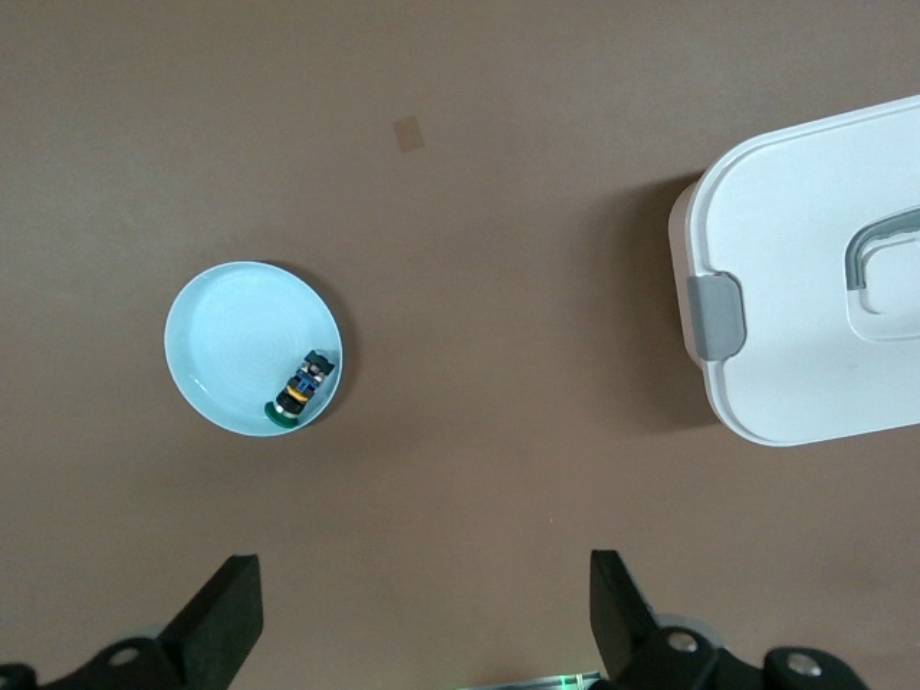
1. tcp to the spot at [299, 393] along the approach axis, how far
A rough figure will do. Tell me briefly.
393 mm along the approach axis.
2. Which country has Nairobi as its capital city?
Kenya
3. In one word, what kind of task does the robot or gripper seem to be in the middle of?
Tidying
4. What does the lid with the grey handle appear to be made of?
It appears to be made of plastic.
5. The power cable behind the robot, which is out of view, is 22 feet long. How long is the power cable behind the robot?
22 feet
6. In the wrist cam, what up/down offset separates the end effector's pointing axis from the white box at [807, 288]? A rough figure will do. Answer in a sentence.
Shift 87 mm up to line up.
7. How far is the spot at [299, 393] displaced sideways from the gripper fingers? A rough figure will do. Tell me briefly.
Approximately 155 mm to the left.
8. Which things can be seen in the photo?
Plate, small toy-like object, lidded container, gripper fingers
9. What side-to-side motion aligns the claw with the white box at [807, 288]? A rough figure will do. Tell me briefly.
Best guess: 259 mm to the right.
